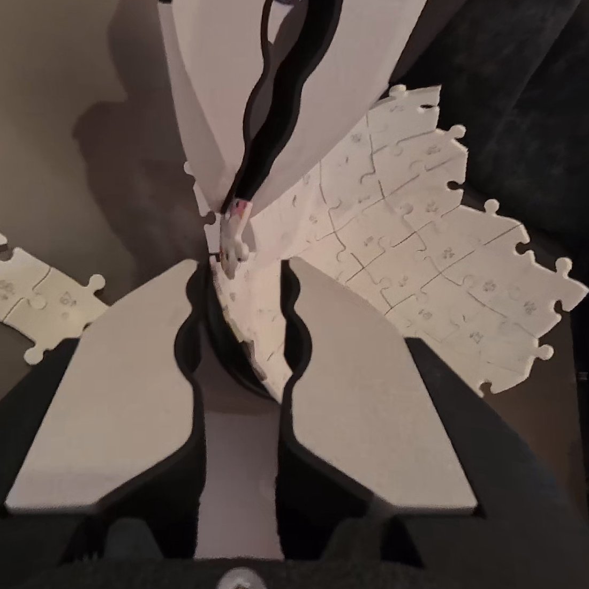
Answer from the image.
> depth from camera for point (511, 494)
7 cm.
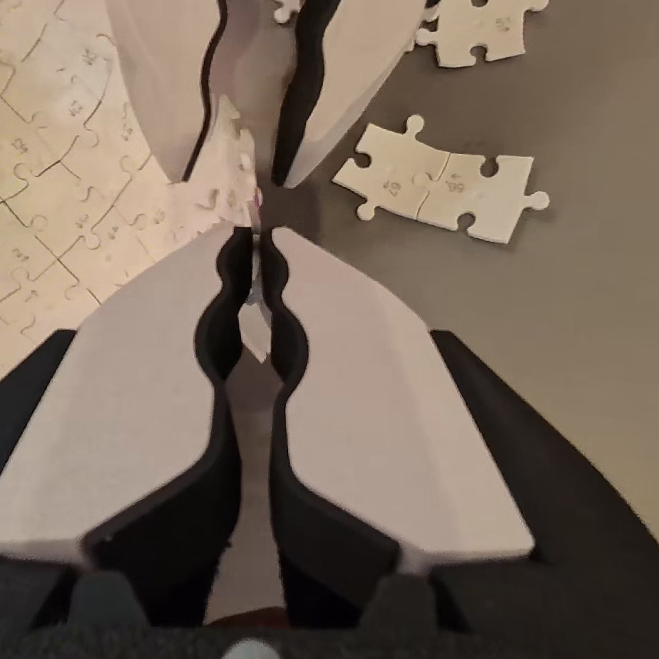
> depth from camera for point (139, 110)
13 cm.
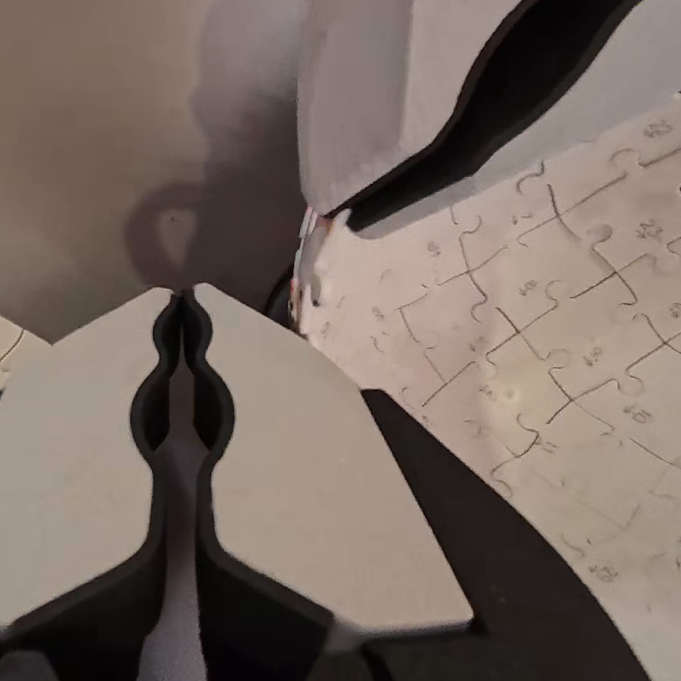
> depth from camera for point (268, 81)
20 cm.
